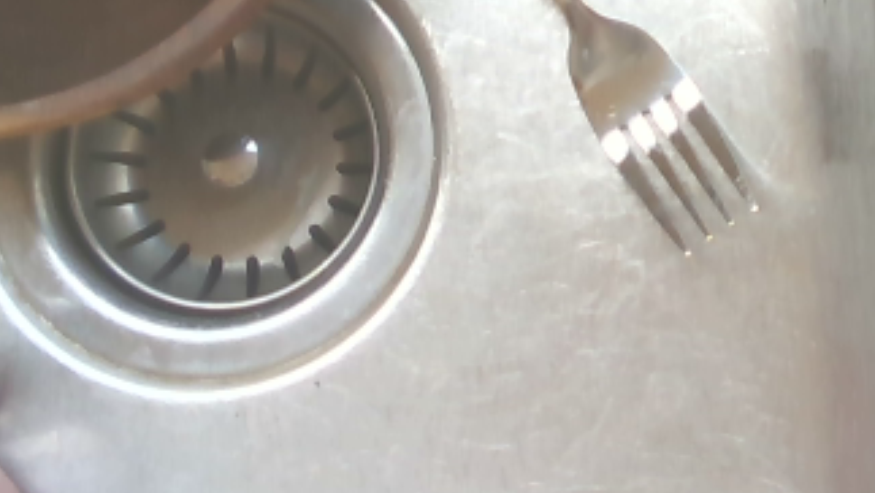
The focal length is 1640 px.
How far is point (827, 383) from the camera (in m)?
0.397
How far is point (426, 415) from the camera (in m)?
0.400
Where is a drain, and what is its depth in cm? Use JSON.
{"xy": [218, 193], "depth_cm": 42.3}
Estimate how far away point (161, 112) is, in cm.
42.3
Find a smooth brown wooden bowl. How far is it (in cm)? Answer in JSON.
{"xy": [41, 23], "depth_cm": 39.4}
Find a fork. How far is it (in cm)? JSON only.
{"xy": [646, 106], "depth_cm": 40.2}
